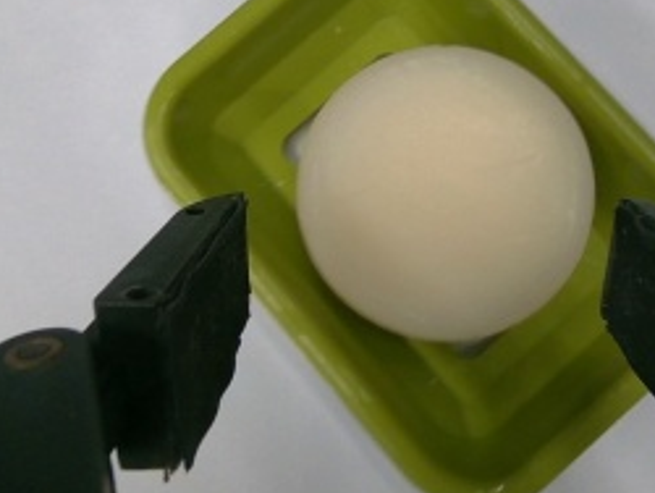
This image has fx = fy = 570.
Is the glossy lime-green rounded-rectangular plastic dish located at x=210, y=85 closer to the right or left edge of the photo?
left

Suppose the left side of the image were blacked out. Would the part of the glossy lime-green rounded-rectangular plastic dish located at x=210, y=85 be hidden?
yes

